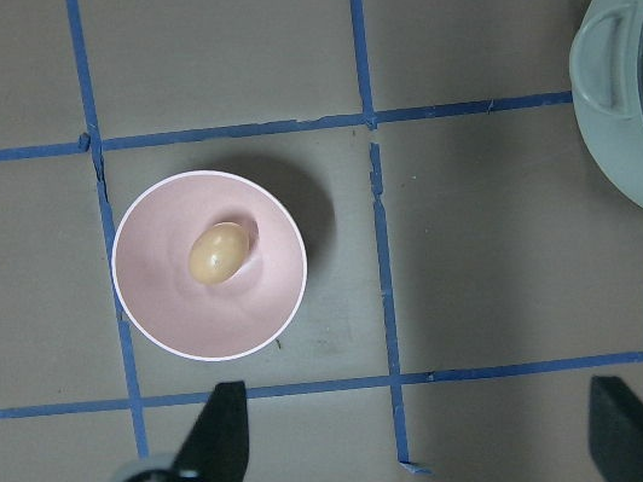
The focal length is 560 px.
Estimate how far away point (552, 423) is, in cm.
51.2
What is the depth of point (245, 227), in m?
0.483
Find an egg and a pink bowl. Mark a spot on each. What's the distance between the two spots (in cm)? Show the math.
Egg: pixel (220, 249), depth: about 45.9 cm
Pink bowl: pixel (224, 321), depth: about 46.7 cm
Offset across the image: about 6.1 cm
Depth offset = 46.7 - 45.9 = 0.8 cm
Straight-line distance = sqrt(offset across the image^2 + depth offset^2) = sqrt(6.1^2 + 0.8^2) = 6.2 cm
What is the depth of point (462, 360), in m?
0.506
